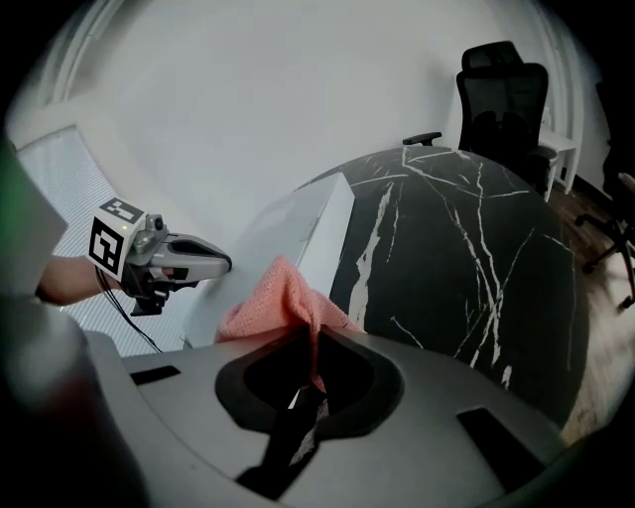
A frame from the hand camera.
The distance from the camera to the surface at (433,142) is 57cm.
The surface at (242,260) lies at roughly 22cm from the camera.
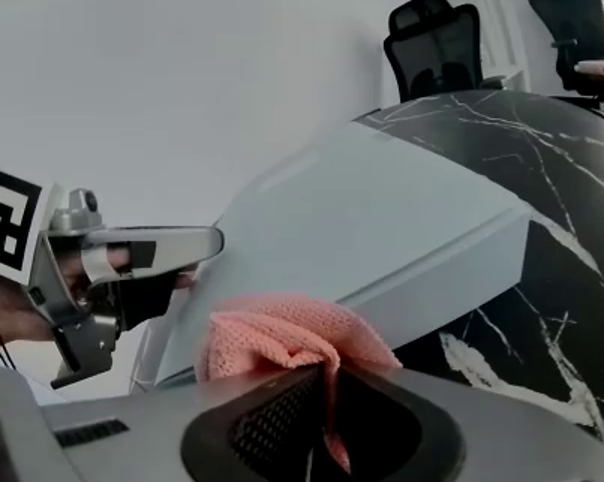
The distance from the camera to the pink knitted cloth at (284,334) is 10cm.
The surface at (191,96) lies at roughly 75cm from the camera.
